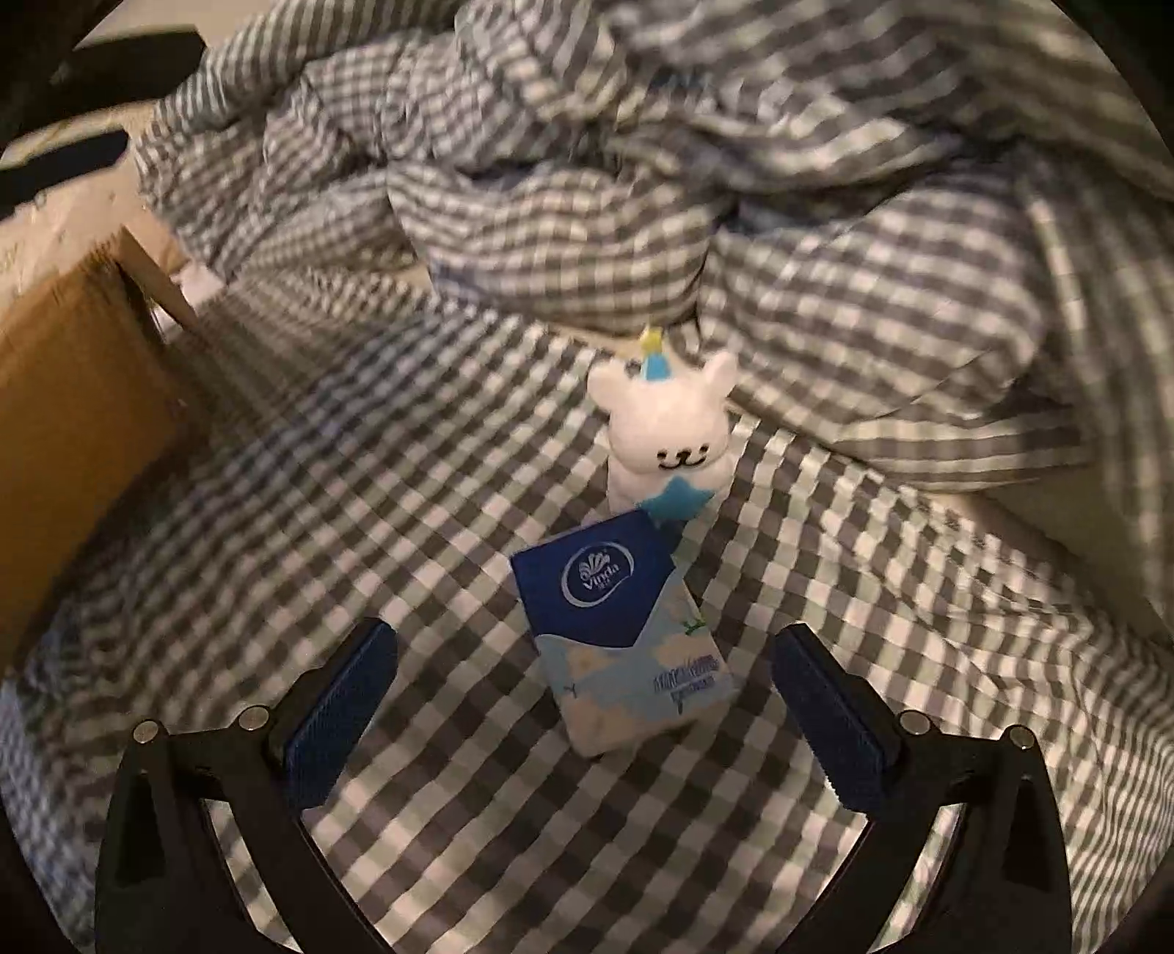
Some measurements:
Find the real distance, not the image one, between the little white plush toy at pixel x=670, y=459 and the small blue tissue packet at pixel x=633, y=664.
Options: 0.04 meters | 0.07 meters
0.07 meters
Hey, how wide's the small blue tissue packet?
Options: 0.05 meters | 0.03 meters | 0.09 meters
0.05 meters
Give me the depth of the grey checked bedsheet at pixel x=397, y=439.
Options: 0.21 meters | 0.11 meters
0.21 meters
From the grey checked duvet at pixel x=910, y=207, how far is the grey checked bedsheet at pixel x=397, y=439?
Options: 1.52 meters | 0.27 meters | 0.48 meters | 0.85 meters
0.27 meters
